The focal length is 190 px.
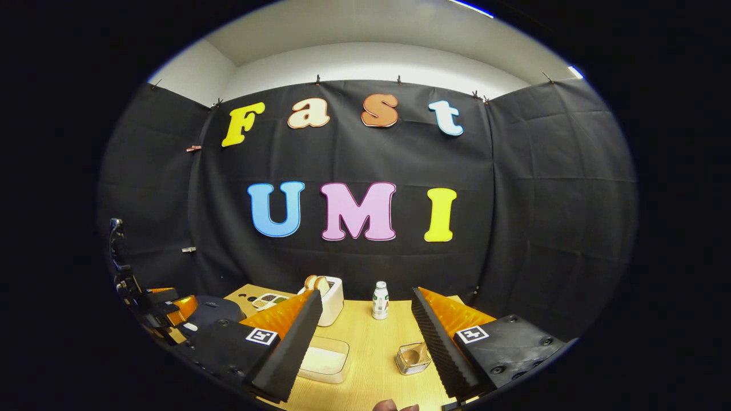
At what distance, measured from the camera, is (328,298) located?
575 millimetres

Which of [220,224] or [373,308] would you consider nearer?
[373,308]

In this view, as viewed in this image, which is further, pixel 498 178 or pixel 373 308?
pixel 498 178

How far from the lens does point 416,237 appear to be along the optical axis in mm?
896

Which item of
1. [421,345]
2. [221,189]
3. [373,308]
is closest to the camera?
[421,345]

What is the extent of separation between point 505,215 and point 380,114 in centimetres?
96.8

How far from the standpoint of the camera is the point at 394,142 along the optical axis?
90.2cm

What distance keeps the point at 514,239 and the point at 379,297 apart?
2.621 ft

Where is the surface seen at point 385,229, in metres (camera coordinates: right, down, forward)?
(0.089, 0.111, 0.893)

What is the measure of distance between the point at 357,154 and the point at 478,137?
77.5cm

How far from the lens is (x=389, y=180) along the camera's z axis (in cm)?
89.3

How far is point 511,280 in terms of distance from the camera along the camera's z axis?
0.703 metres

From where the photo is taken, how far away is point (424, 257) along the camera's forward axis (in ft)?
2.944

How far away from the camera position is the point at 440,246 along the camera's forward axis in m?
0.900

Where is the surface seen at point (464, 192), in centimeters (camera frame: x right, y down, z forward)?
(52.9, -11.1, 90.6)

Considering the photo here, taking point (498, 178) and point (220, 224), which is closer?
point (220, 224)

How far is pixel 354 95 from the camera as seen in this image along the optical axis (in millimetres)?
875

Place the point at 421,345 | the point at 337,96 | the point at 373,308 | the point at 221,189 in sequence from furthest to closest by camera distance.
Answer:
the point at 337,96, the point at 221,189, the point at 373,308, the point at 421,345

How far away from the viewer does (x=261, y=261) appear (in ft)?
2.678

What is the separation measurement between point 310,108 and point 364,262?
0.990 m

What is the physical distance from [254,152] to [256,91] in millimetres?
546

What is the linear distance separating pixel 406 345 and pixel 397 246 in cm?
54.6

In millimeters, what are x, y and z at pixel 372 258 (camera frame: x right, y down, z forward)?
(25, 279, 892)
